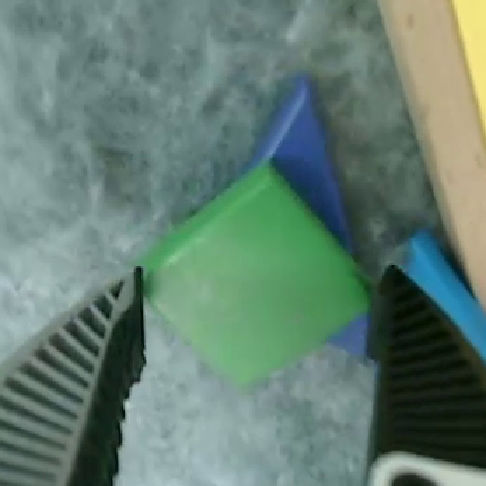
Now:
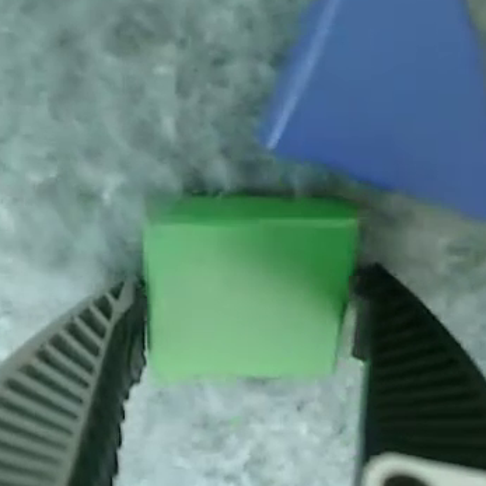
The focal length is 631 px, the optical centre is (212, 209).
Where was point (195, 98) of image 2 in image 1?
[77, 83]
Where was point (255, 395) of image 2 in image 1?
hidden
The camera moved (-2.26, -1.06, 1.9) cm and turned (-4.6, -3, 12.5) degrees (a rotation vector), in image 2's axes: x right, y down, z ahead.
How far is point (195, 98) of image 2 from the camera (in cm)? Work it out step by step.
Match in image 1: (77, 83)
Lens distortion: small
Without the rotation = (77, 83) rotated by (4.6, 3, -12.5) degrees = (79, 61)
Disparity in x = 79 - 195 = -116 px
Pixels from centre = 79 - 212 = -133 px
Depth = (focal length · move right - pixels from centre · move ahead) / disparity = (631 · (-2.26) - (-133) · 1.9) / (-116) = (-1426.06 - (-252.7)) / (-116) = -1173.36 / (-116) = 10.1 cm
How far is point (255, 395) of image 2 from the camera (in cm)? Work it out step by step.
Match in image 1: hidden, so can't triangulate
Estimated depth ≈ 13.3 cm
